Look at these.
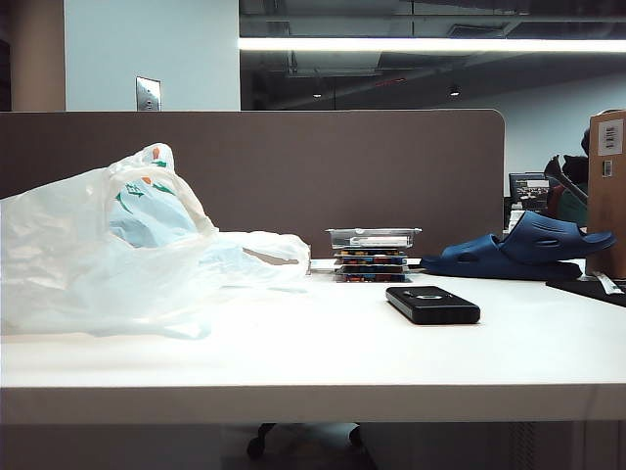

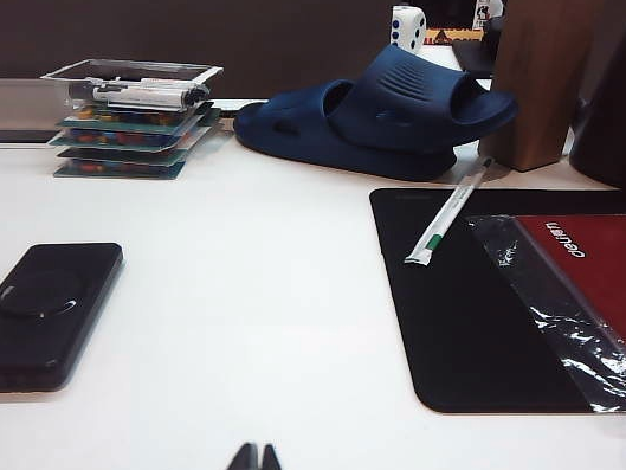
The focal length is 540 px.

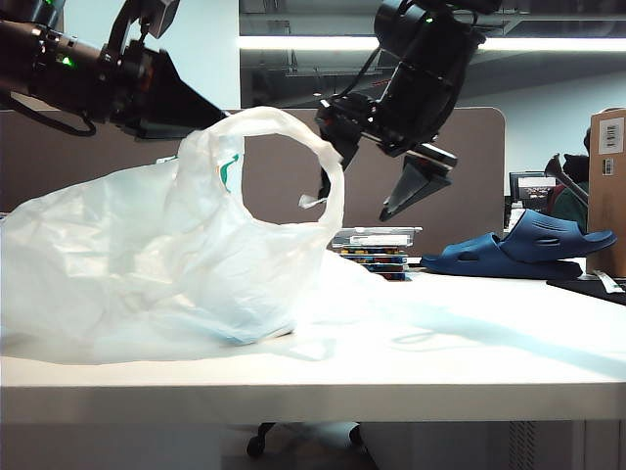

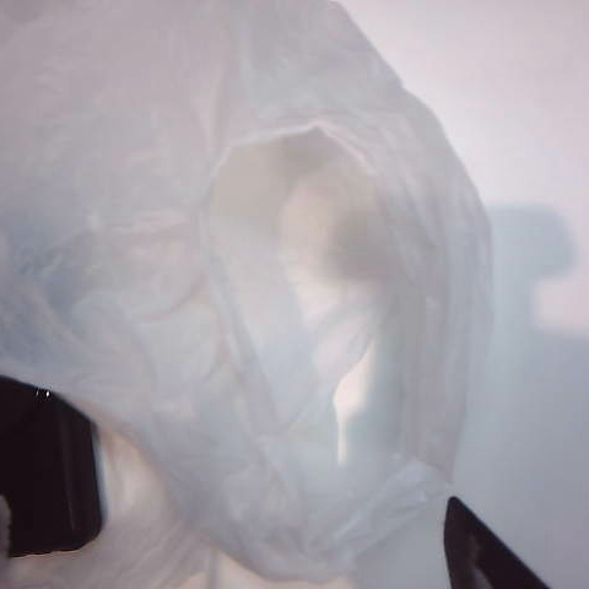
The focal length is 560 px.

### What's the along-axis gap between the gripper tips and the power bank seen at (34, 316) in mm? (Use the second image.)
Close to 197 mm.

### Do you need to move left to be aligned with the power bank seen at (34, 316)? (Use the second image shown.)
yes

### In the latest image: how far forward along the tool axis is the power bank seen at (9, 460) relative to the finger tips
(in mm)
About 89 mm, forward only.

